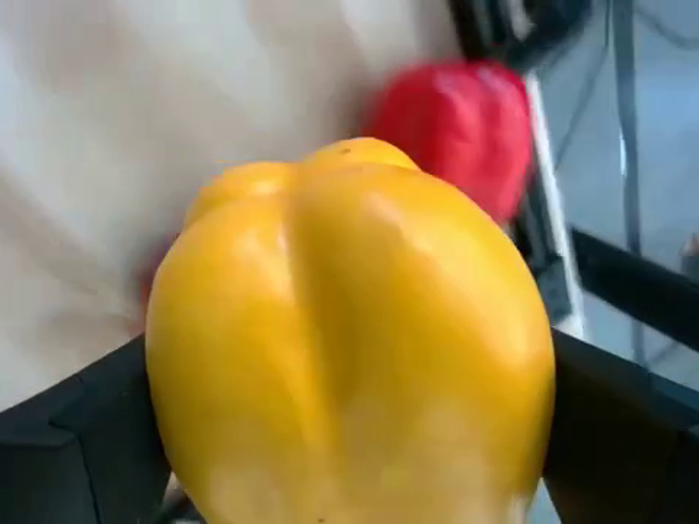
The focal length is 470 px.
Question: In terms of depth, which comes first from the camera: pixel column 172, row 147 or pixel column 363, row 246? Return JSON.
Answer: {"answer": "pixel column 363, row 246"}

Question: Tell me if pixel column 551, row 363 is beyond 17 centimeters from the camera. Return JSON.
Answer: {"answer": false}

Question: Distance of pixel column 337, row 287 from the lens in cm? Return JSON.
Answer: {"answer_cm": 7.1}

Question: From this vantage point, how far off is pixel column 658, row 99 in cm? Return JSON.
Answer: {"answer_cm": 163.5}

